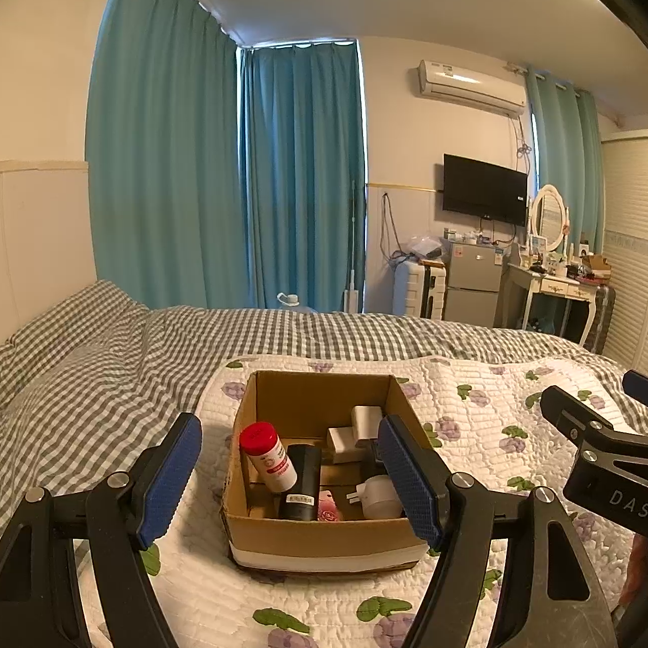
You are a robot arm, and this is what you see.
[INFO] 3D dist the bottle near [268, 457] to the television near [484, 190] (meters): 2.343
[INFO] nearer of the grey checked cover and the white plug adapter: white plug adapter
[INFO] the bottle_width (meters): 0.034
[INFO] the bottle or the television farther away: television
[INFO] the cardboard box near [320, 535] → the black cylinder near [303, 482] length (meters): 0.111
